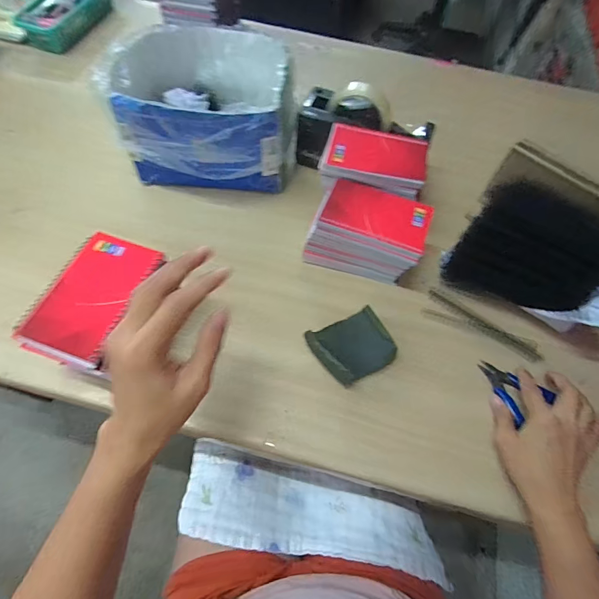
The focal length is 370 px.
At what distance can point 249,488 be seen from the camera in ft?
1.740

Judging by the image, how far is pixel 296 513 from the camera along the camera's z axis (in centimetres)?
52.5

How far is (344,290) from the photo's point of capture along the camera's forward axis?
50.0 centimetres

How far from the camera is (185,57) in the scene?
0.566 meters

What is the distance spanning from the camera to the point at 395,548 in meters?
0.475

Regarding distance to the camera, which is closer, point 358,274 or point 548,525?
point 548,525

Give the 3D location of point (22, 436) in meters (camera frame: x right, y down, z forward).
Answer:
(-0.942, 0.467, 1.270)

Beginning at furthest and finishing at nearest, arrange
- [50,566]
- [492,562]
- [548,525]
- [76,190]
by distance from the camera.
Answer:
[492,562] > [76,190] > [548,525] > [50,566]

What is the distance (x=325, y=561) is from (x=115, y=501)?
1.118ft

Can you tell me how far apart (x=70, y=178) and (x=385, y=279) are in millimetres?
503

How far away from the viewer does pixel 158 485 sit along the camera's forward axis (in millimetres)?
1148

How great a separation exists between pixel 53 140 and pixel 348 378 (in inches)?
24.30

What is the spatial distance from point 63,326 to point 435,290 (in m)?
0.436

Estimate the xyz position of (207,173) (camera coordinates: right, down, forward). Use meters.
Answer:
(-0.130, -0.179, 0.529)

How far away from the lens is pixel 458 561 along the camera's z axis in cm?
113.5

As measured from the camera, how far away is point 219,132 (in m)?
0.467

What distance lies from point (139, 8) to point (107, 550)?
3.424 feet

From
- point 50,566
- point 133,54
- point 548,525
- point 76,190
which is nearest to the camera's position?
point 50,566

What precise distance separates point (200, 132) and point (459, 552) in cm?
133.8

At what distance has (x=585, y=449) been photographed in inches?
15.11

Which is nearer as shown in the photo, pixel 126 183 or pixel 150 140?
pixel 150 140

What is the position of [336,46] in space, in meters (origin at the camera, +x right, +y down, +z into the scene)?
(0.081, -0.544, 0.804)
